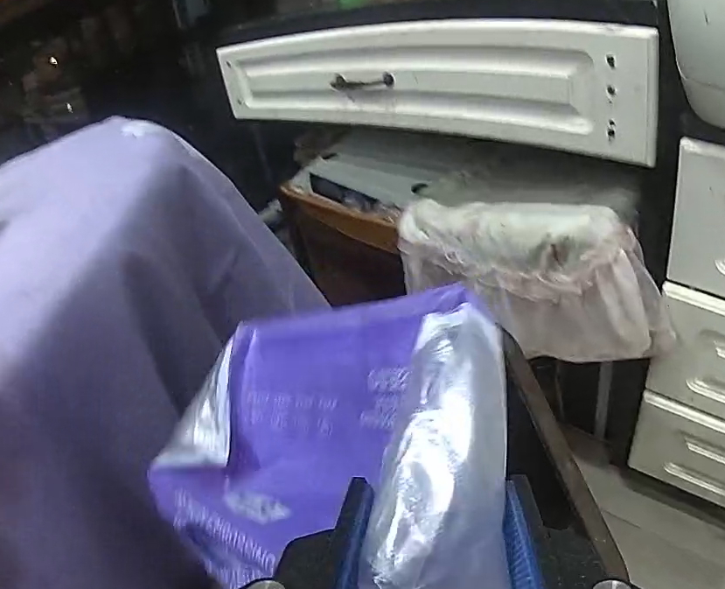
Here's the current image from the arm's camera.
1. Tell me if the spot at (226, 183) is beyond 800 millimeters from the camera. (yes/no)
No
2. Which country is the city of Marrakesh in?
Marrakesh is in Morocco.
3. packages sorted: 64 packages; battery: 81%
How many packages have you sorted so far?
I have sorted 64 packages so far.
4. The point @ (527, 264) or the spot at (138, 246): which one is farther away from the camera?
The point @ (527, 264)
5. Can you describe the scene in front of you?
A shiny purple and silver package is right in front of my gripper, with a large lavender cloth draped on the left. Behind it are white drawer fronts with raised panels and something covered with a pale, frilly cloth. A tiled floor shows at the lower right.
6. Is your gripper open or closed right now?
Partly open, around a package
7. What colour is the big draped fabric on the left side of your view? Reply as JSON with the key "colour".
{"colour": "lavender"}
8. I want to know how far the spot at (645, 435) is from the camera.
670 millimeters
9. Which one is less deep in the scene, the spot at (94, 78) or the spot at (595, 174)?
The spot at (595, 174)
